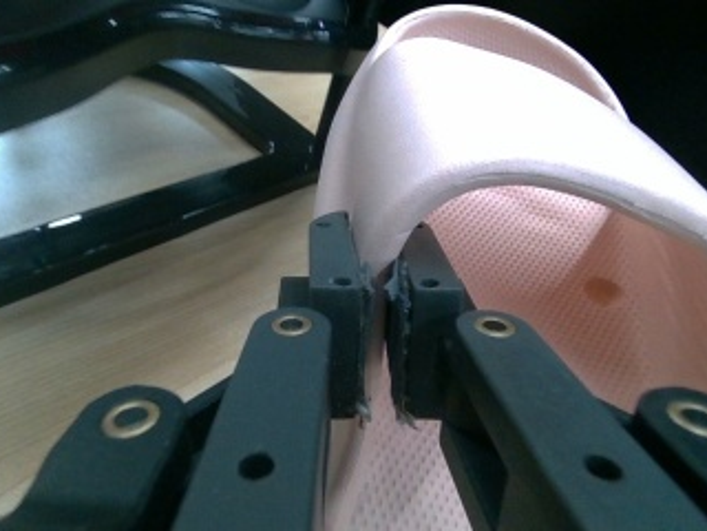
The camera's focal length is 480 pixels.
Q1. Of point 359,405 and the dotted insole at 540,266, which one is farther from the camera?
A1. dotted insole at 540,266

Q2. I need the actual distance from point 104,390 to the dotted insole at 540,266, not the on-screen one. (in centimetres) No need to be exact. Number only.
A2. 18

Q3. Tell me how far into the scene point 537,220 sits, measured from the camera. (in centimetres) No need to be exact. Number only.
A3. 21

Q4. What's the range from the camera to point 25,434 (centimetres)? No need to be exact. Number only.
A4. 17

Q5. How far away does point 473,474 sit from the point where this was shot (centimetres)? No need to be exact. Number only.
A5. 7

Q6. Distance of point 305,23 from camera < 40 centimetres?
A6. yep

